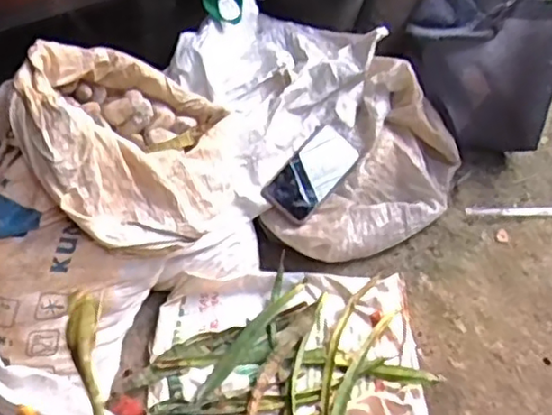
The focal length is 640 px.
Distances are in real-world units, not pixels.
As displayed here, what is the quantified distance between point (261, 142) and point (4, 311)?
415mm

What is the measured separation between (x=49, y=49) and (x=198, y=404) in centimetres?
46.7

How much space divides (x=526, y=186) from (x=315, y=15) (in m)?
0.52

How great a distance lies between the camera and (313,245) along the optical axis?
0.89 metres

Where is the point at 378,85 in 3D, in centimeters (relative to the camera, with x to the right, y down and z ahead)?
(15.6, -18.6, 100.8)

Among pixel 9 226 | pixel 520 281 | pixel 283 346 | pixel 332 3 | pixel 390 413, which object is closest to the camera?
pixel 9 226

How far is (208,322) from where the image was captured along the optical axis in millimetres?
851

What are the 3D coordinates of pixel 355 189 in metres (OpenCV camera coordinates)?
(0.115, -0.026, 0.952)

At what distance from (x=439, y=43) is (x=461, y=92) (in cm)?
8.5

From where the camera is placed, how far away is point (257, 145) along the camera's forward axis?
90.5 centimetres

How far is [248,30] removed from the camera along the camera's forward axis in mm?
1029

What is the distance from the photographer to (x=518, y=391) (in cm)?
82.9

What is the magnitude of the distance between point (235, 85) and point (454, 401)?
1.687 feet

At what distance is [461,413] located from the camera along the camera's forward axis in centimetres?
80.3

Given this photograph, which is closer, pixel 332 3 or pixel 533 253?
pixel 533 253

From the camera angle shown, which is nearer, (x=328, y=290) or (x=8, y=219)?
(x=8, y=219)

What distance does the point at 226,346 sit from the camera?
32.55 inches

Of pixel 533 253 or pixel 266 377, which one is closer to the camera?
pixel 266 377

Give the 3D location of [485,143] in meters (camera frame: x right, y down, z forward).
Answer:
(0.337, -0.101, 1.073)

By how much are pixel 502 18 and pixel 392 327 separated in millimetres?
471

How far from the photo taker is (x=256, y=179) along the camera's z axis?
2.980 feet

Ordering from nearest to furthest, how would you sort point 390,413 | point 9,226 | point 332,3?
point 9,226, point 390,413, point 332,3

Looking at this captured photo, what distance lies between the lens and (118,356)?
77.8 centimetres
